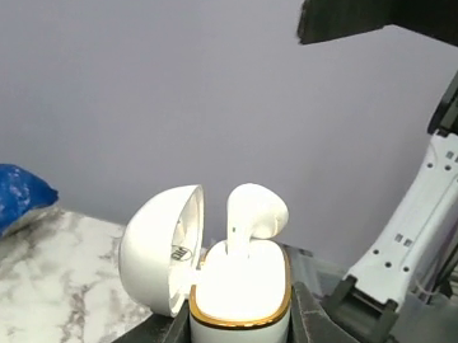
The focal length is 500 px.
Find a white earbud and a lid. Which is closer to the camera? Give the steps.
White earbud: at (257, 211), depth ≈ 13.9 cm
Lid: at (158, 253), depth ≈ 10.3 cm
Compare the depths: 10.3 < 13.9
Answer: lid
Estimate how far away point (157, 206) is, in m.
0.12
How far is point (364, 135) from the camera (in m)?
0.74
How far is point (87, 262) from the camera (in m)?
0.63
